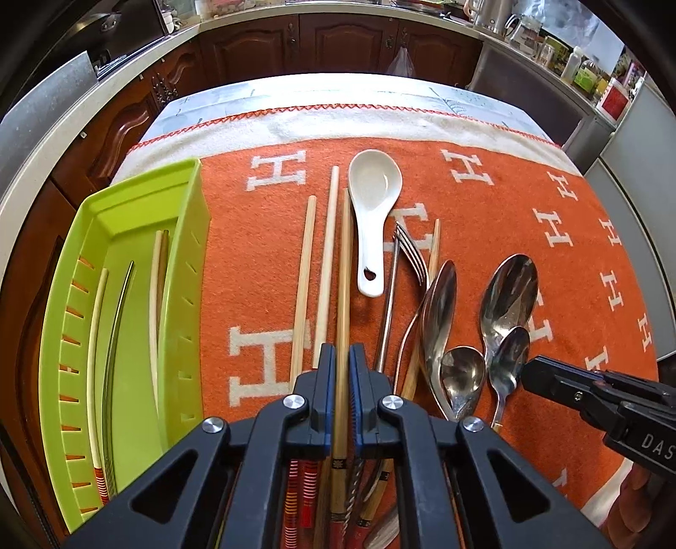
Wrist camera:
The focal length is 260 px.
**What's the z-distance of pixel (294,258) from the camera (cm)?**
15.7 cm

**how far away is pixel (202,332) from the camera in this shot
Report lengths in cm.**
13.5 cm

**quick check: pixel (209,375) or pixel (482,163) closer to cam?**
pixel (209,375)

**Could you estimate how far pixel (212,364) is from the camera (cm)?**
12.8 cm

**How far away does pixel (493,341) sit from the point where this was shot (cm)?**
13.3 cm

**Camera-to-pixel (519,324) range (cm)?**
13.3 cm

